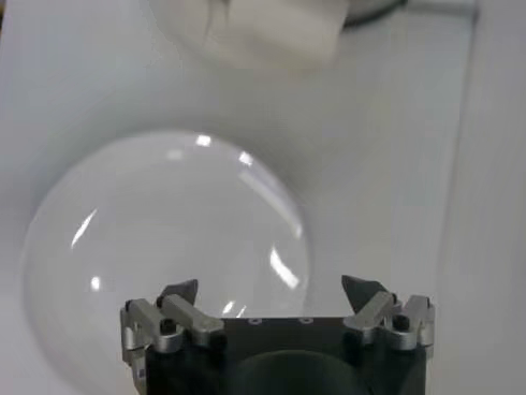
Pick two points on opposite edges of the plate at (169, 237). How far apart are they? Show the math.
Physical span ≈ 30.5 cm
Edge pixels: (28, 309), (286, 192)
Span in pixels = √((286 - 28)² + (309 - 192)²) = 283 px
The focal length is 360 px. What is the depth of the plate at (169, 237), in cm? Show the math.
Depth = focal length · physical span / span in pixels = 360 · 30.5 / 283 = 38.8 cm
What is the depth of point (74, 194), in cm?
36.7
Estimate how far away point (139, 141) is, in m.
0.378
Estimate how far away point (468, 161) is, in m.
0.509
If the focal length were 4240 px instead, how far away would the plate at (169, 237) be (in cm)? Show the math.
Depth = focal length · physical span / span in pixels = 4240 · 30.5 / 283 = 457.0 cm
